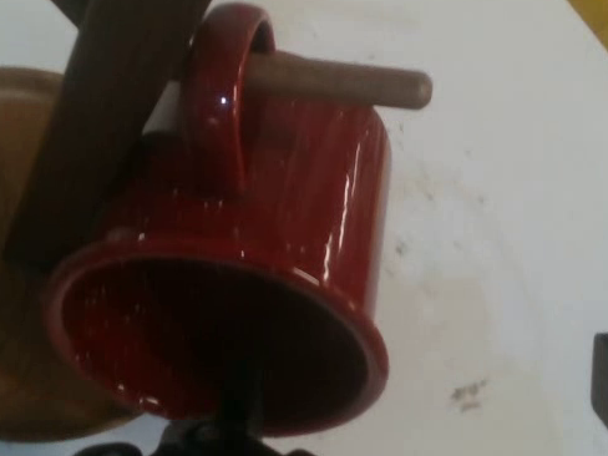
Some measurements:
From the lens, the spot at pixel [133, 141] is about 0.202 m away.
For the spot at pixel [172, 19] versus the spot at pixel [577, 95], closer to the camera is the spot at pixel [172, 19].
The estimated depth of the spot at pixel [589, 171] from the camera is 0.487 m.
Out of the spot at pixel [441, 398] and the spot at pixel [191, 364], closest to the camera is the spot at pixel [191, 364].
